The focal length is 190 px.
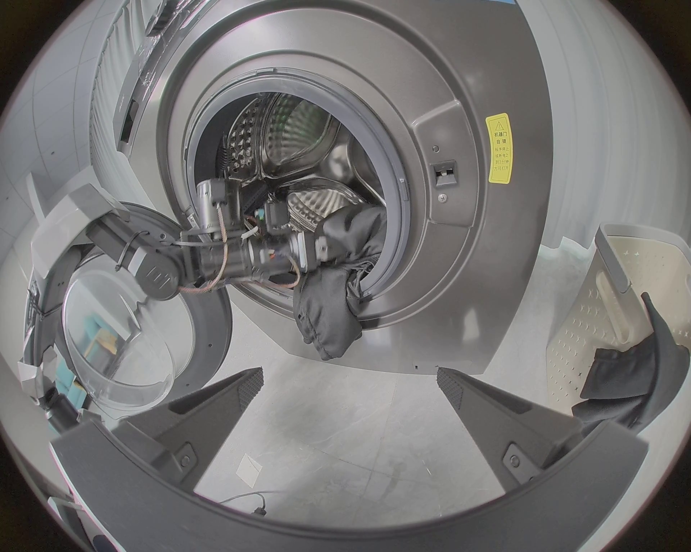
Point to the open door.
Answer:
(130,338)

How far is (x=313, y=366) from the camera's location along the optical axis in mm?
538

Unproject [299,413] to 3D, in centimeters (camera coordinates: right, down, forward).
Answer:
(-12.5, 37.6, 43.0)

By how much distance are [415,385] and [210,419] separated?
0.469 meters

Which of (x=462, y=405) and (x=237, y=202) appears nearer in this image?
(x=462, y=405)

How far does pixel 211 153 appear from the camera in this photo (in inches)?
7.98

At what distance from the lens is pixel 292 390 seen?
491 mm

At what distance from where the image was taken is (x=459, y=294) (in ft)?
0.692

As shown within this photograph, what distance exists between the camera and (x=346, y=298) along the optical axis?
0.287m

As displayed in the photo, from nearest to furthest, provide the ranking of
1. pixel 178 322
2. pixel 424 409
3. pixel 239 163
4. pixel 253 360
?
pixel 178 322 < pixel 424 409 < pixel 239 163 < pixel 253 360

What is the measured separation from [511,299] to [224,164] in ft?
1.494

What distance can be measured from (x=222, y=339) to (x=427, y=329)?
40.8 centimetres

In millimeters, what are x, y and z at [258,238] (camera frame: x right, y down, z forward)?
(-114, -48, 231)

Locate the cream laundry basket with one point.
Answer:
(634, 280)

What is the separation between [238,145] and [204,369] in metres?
0.556

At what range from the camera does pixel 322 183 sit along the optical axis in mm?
460

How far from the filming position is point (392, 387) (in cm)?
42.1

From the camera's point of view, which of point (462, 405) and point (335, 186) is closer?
point (462, 405)

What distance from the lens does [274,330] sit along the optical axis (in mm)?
486
